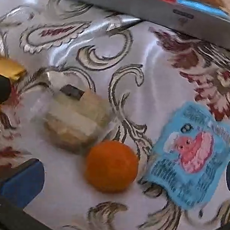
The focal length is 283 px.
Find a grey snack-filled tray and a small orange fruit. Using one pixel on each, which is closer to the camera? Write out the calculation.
Grey snack-filled tray: pixel (169, 10), depth ≈ 29.8 cm
Small orange fruit: pixel (111, 165), depth ≈ 18.9 cm
Depths: 18.9 < 29.8
Closer: small orange fruit
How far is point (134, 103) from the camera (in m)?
0.24
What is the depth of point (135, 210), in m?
0.18
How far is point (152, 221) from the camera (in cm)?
17.5
